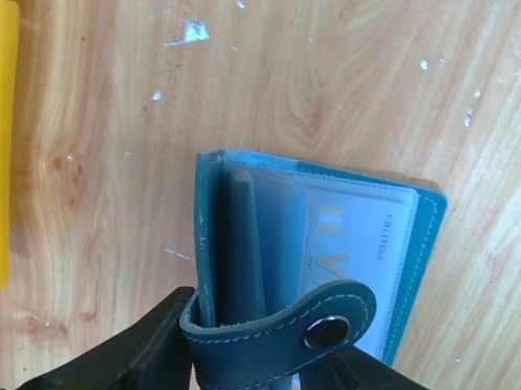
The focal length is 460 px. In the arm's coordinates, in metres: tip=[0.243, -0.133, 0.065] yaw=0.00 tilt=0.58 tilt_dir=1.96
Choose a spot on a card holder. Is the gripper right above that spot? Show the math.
Card holder: at (316, 232)
Spot straight below the gripper: (240, 314)
Gap right in the picture: about 0.019 m
Gap up in the picture: about 0.016 m
Picture right, in the arm's axes = (cos(yaw), sin(yaw)) = (cos(0.00), sin(0.00)) = (1.000, 0.000)
Picture up, in the arm's axes = (-sin(yaw), cos(yaw)) = (0.000, 1.000)
Move = gap right * picture right + gap up * picture up = 0.019 * (1.000, 0.000) + 0.016 * (0.000, 1.000) = (0.019, 0.016) m
Target = tip + move = (0.243, -0.133) + (0.019, 0.016) = (0.262, -0.117) m
Distance to move = sqrt(0.019^2 + 0.016^2) = 0.025 m
Lined up (within 0.02 m)? 0.025 >= 0.02, so no
